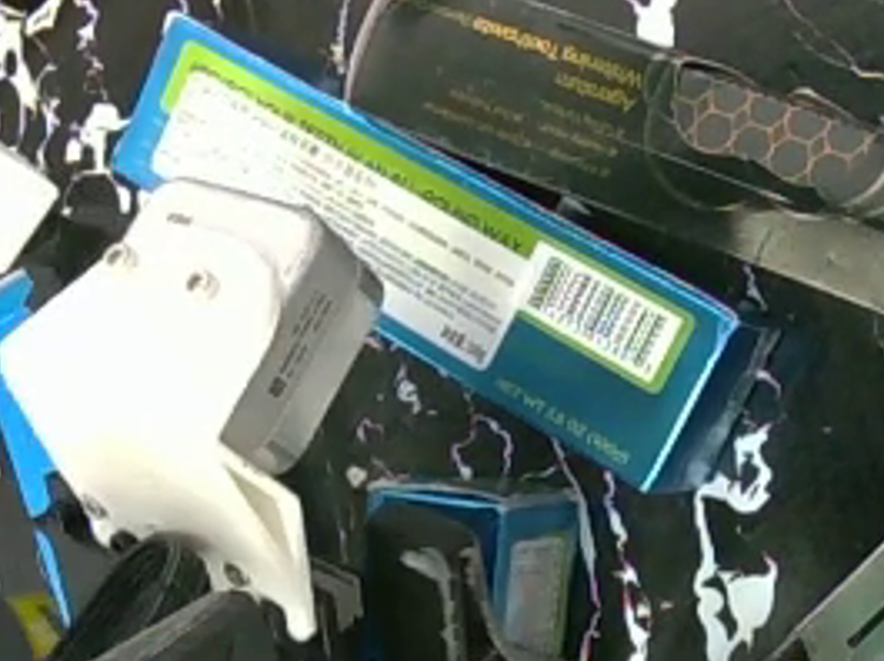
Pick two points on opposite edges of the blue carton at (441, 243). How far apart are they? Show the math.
Physical span: about 4.8 cm
Edge pixels: (390, 339), (478, 175)
Span in pixels = sqrt((478 - 390)^2 + (339 - 175)^2) = 186 px
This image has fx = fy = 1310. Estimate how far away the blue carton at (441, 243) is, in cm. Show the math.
Distance from the camera = focal length * physical span / span in pixels = 1310 * 4.8 / 186 = 33.8 cm
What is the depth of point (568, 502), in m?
0.36
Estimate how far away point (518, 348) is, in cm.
32.5
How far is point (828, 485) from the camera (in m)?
0.34
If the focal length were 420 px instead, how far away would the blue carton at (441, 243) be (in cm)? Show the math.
Distance from the camera = focal length * physical span / span in pixels = 420 * 4.8 / 186 = 10.8 cm
